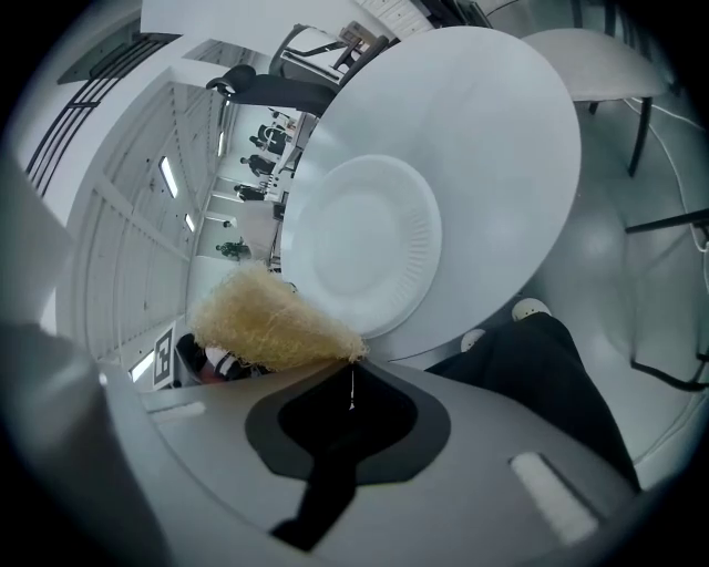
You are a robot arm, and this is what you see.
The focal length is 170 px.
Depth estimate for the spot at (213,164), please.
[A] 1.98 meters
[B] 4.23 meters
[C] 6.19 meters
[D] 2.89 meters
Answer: B
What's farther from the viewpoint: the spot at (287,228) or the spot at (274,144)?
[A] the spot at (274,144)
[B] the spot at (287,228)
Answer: A
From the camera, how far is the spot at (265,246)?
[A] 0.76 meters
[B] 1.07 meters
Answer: B
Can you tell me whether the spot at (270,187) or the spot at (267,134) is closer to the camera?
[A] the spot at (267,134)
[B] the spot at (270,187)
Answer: A
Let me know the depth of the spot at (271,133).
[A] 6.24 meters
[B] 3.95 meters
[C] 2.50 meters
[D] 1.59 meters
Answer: D
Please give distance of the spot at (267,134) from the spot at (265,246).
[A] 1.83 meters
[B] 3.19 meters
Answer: A
